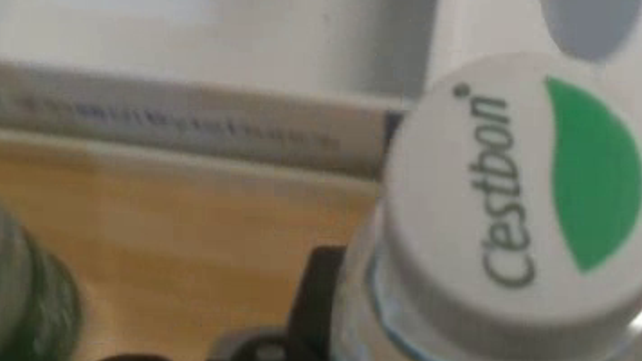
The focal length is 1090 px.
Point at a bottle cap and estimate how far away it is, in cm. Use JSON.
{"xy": [534, 204], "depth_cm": 12.7}
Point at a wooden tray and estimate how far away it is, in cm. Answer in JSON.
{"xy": [186, 249], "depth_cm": 43.3}
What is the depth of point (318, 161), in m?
0.426
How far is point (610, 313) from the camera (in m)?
0.120
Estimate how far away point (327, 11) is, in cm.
47.2
